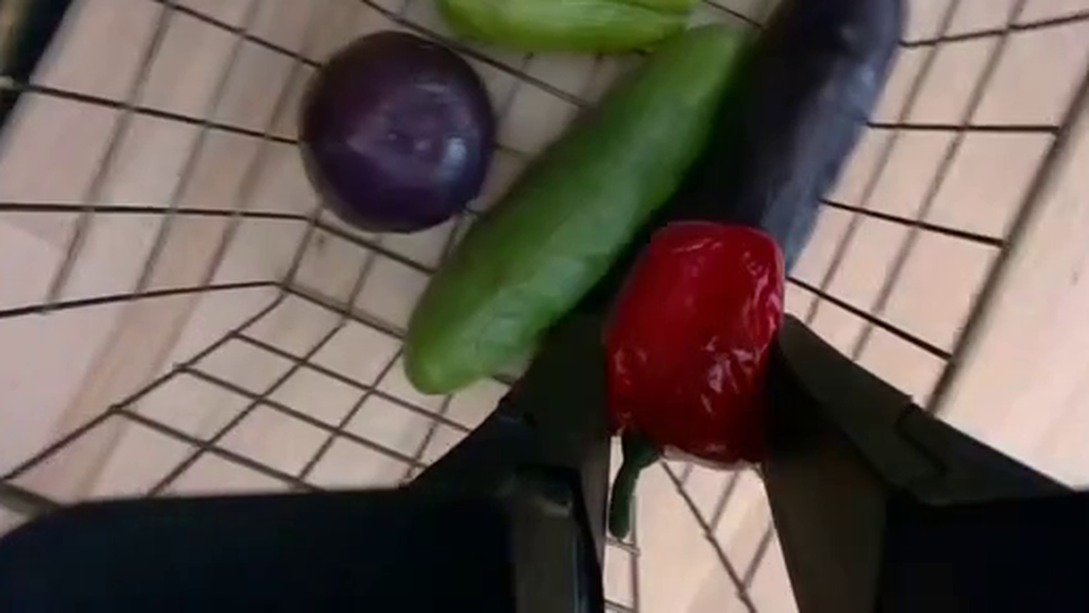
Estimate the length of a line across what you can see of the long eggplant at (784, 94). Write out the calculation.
Physical size ≈ 4.1 cm
Endpoints: (740, 72), (860, 133)
Size in pixels = √((860 − 740)² + (133 − 72)²) = 135 px
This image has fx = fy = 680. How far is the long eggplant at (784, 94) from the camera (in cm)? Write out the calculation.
Distance from the camera = focal length × physical size / size in pixels = 680 × 4.1 / 135 = 20.7 cm
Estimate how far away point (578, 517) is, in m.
0.062
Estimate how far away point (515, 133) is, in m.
0.265
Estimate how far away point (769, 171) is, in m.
0.206
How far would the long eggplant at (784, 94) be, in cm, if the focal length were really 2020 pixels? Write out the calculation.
Distance from the camera = focal length × physical size / size in pixels = 2020 × 4.1 / 135 = 61.3 cm
